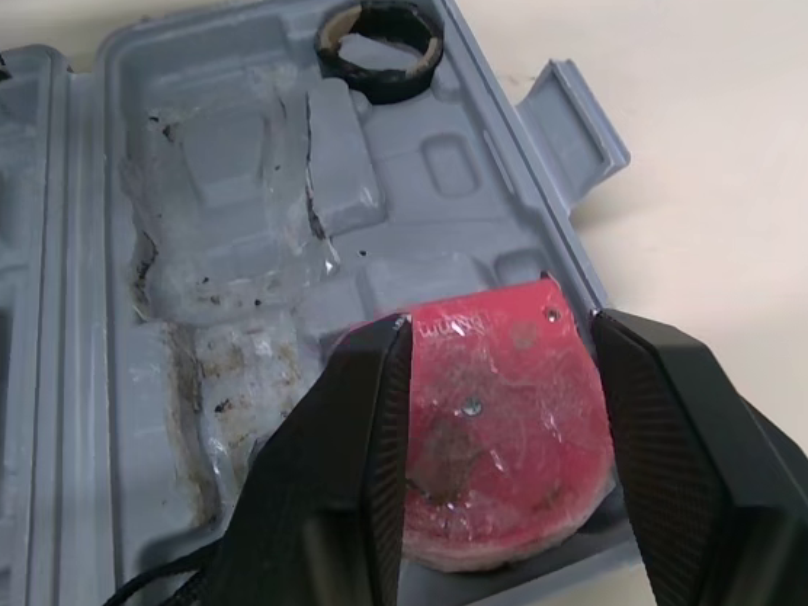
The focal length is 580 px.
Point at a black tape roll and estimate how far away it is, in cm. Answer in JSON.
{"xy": [390, 21], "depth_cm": 21.4}
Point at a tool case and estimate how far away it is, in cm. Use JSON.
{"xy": [167, 295], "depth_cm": 16.0}
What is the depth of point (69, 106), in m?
0.189
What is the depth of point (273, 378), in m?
0.147
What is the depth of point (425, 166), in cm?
18.3
